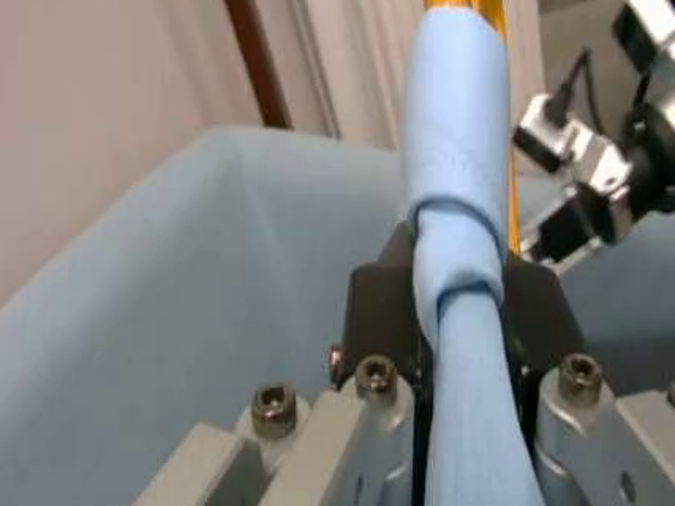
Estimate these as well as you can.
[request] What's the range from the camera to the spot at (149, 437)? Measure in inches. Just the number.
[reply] 22.7
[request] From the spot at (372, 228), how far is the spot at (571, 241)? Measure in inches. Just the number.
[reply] 15.0
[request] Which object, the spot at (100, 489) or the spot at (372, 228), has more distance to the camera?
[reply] spot at (372, 228)
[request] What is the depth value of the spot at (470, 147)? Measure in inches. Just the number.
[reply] 4.9
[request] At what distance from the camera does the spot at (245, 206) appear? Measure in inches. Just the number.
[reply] 30.3
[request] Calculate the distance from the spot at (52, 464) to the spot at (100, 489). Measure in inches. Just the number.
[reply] 2.0
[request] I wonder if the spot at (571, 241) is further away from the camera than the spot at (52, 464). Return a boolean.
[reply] false
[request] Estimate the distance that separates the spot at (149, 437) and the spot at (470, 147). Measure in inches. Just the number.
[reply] 21.1
